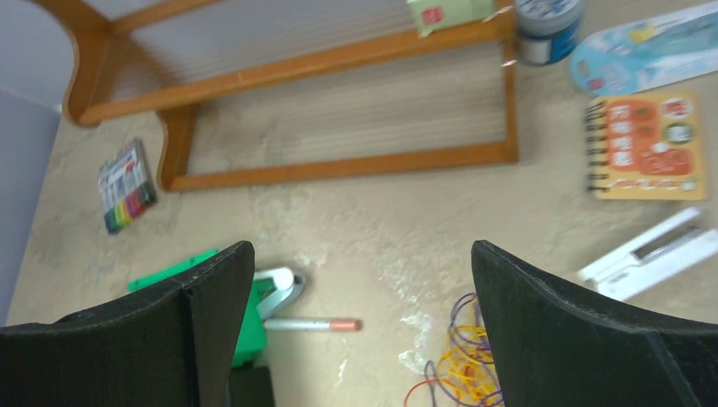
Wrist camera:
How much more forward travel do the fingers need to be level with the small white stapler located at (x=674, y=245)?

~3.1 in

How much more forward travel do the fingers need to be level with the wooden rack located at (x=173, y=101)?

~9.9 in

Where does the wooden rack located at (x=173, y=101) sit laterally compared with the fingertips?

left by 8.0 in

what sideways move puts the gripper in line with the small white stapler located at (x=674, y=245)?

right by 9.8 in

